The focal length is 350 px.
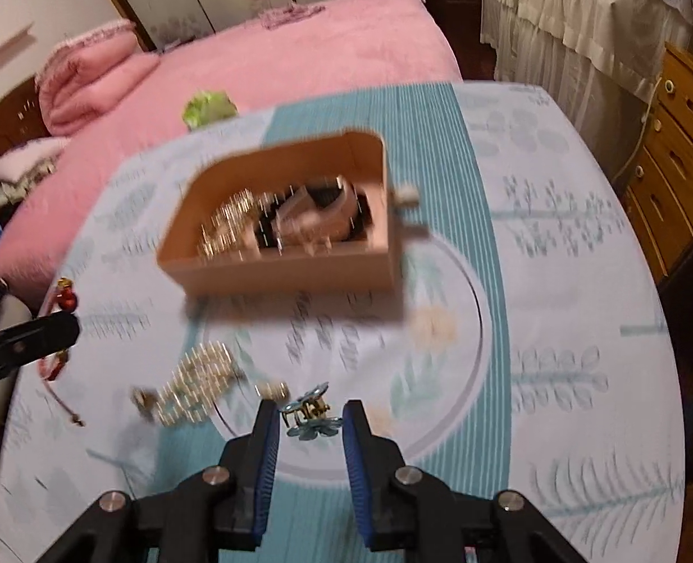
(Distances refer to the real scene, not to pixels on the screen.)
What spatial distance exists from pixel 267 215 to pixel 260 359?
115mm

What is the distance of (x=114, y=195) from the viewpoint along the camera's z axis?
1.372ft

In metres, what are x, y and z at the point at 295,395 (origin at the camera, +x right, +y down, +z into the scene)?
(-0.031, 0.070, 0.202)

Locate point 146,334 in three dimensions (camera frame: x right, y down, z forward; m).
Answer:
(-0.170, 0.042, 0.255)

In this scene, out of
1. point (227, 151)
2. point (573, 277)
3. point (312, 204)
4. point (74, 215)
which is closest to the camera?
point (573, 277)

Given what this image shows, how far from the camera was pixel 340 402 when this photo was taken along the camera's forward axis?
0.194 m

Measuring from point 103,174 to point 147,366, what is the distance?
0.867m

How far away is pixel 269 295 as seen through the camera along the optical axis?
0.248 metres

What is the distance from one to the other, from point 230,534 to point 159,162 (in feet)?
1.641

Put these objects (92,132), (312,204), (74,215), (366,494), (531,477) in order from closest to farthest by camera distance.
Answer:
(366,494) → (531,477) → (312,204) → (74,215) → (92,132)

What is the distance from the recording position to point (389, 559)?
0.452ft

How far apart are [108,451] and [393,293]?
0.834 ft

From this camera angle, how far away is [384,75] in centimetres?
66.0

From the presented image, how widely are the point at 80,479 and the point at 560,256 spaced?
0.424m

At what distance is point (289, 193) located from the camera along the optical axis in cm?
27.8

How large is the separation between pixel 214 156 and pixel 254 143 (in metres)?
0.055

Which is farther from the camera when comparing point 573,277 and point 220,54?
point 220,54

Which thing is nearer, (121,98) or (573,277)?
(573,277)

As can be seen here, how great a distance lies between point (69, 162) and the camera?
101.1 centimetres

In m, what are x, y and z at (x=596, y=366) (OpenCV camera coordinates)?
(0.160, 0.047, 0.170)

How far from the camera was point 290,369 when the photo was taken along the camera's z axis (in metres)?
0.213

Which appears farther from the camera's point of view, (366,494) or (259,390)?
(259,390)

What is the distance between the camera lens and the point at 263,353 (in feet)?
0.732
